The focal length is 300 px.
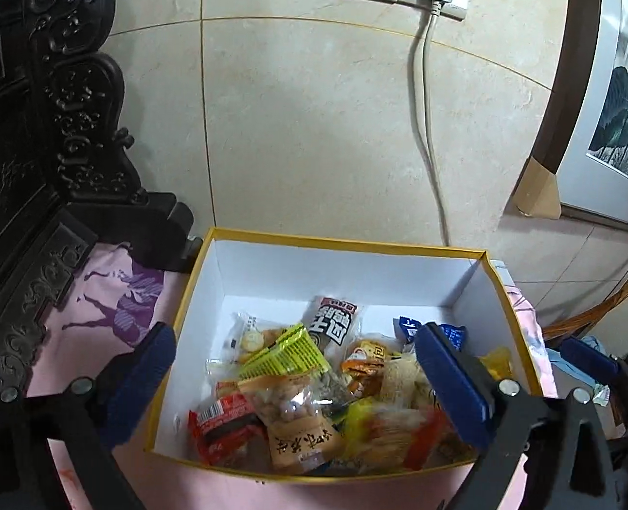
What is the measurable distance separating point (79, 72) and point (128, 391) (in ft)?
1.047

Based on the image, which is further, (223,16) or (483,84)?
(483,84)

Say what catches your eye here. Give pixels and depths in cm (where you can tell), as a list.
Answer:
- plugged-in cable (428, 75)
- pink cloth (245, 508)
- yellow-rimmed cardboard box (343, 245): 30.9 cm

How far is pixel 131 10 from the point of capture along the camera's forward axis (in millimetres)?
211

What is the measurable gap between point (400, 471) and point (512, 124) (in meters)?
0.433

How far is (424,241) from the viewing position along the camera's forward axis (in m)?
0.474

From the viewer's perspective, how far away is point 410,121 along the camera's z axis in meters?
0.332

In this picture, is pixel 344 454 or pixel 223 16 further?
pixel 223 16

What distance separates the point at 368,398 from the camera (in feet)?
0.754

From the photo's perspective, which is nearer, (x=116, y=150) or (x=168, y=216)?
(x=116, y=150)

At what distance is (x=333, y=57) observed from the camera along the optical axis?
27.9cm

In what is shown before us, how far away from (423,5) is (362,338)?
15.39 inches

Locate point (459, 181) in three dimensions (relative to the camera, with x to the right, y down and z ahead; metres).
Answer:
(0.215, -0.105, 0.391)

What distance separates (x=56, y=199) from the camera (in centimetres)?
28.5

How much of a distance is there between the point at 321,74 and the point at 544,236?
0.514 meters

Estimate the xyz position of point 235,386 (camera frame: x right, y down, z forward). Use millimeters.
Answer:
(-75, 131, 267)

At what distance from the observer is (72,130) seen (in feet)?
0.781

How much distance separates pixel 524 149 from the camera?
345mm
